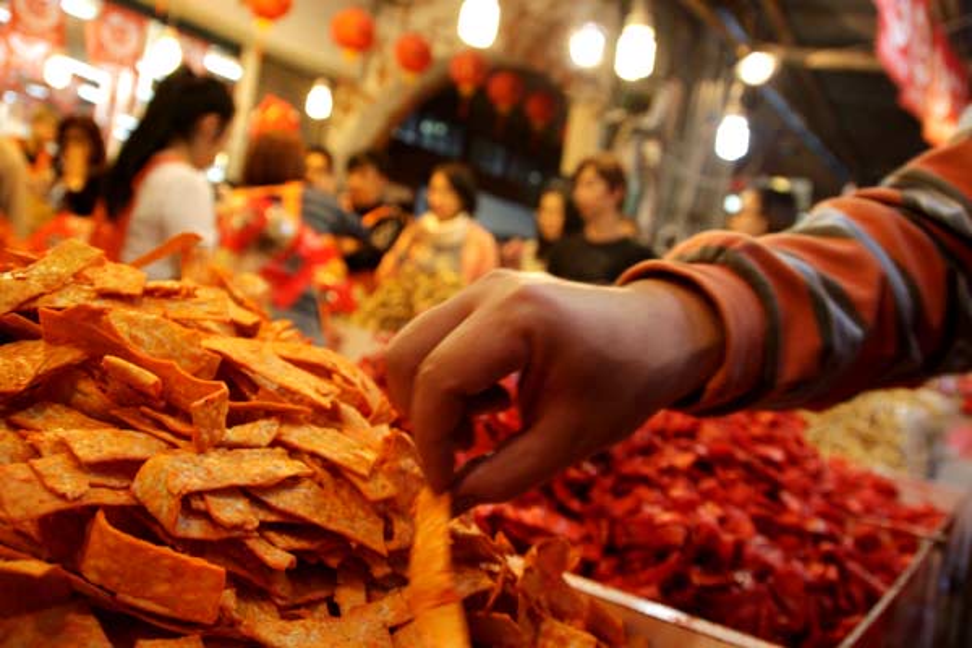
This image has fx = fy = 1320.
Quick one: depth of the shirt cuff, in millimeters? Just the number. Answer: 589
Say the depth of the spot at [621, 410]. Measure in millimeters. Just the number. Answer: 551
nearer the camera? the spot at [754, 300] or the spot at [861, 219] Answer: spot at [754, 300]
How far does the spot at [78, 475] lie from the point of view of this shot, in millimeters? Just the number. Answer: 567
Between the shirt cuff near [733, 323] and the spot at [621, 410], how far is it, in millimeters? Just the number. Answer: 75
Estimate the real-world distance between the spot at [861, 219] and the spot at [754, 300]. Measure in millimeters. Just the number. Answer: 128
